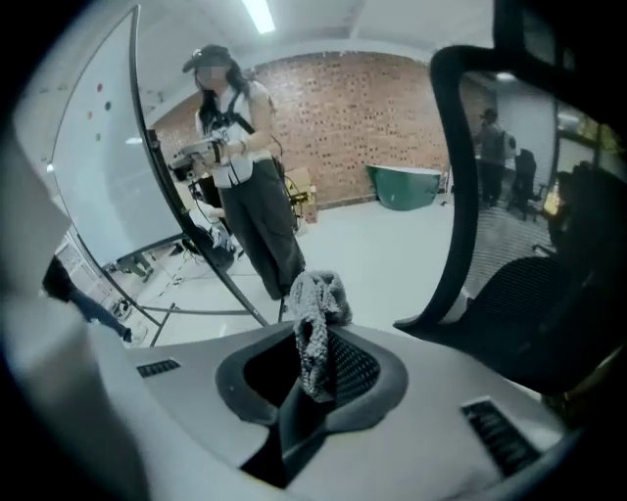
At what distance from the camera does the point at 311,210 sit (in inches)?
78.84

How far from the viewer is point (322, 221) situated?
2.006 m

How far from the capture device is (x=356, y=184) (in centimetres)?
217.2

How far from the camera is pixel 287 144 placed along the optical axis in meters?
1.820

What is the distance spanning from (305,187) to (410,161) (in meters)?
1.785

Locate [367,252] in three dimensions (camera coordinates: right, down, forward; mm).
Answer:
(491, 38, 1330)

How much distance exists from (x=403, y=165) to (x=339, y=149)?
107.3 cm

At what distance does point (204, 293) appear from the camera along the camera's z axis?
1.234 meters

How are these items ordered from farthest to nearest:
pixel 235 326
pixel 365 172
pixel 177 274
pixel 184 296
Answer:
pixel 365 172, pixel 177 274, pixel 184 296, pixel 235 326

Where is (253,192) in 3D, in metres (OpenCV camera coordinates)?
(-0.301, -0.276, 0.662)

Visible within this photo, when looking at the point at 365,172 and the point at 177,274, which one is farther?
the point at 365,172

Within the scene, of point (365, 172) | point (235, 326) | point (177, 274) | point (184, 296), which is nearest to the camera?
point (235, 326)

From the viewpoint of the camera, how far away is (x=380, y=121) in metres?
1.650

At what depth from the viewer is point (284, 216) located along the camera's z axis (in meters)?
0.754

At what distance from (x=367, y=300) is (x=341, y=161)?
1949 mm

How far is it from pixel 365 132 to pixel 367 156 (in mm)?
348

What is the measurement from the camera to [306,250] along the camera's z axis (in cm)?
153.2

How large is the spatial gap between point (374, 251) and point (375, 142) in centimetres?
172.1

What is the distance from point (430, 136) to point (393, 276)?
250.1cm

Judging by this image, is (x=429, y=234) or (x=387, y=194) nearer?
(x=429, y=234)

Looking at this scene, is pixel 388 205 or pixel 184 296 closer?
pixel 184 296

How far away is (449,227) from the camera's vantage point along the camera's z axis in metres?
1.381

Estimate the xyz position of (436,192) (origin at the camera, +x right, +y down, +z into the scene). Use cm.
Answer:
(184.4, -86.3, 179.6)
